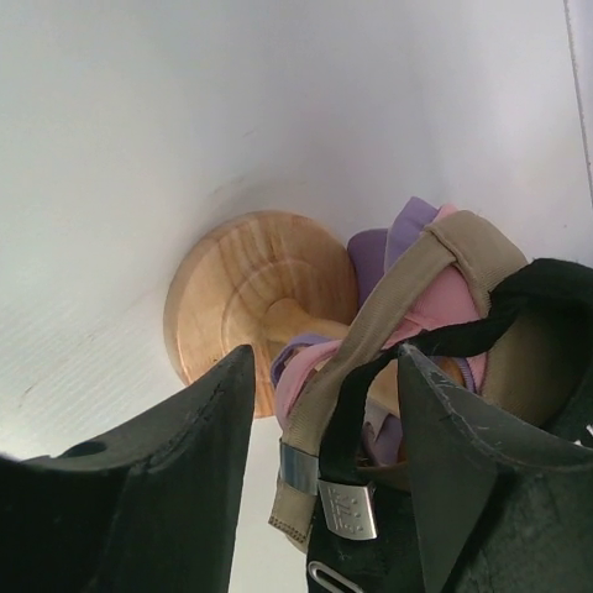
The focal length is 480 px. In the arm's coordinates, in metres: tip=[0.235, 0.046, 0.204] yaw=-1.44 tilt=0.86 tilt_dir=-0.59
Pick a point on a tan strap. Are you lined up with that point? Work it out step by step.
Tan strap: at (341, 372)
Going straight down, the gripper lands at: (137, 262)
Gap right in the picture ≈ 0.013 m
Gap up in the picture ≈ -0.012 m
Picture right, in the arm's axes = (cos(yaw), sin(yaw)) = (cos(-1.44), sin(-1.44)) = (0.130, -0.991)
Picture up, in the arm's axes = (-sin(yaw), cos(yaw)) = (0.991, 0.130)
Move = gap right × picture right + gap up × picture up = 0.013 × (0.130, -0.991) + (-0.012) × (0.991, 0.130) = (-0.010, -0.014) m
Goal = tip + move = (0.235, 0.046) + (-0.010, -0.014) = (0.225, 0.032) m
Distance to move = √((-0.010)² + (-0.014)²) = 0.017 m
Lined up (within 0.02 m)? 0.017 < 0.02, so yes
